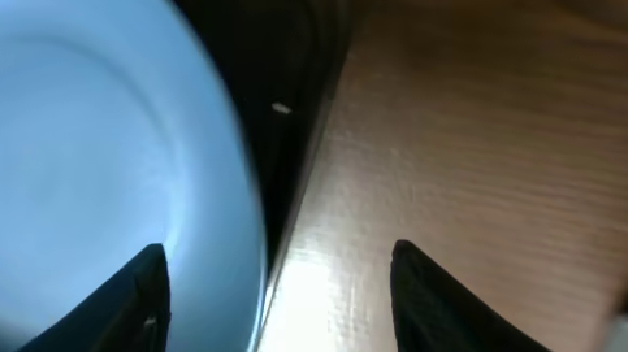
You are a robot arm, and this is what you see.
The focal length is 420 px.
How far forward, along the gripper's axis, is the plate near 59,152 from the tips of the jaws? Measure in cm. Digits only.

7.3

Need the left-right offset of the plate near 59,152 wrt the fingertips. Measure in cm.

8.8 left

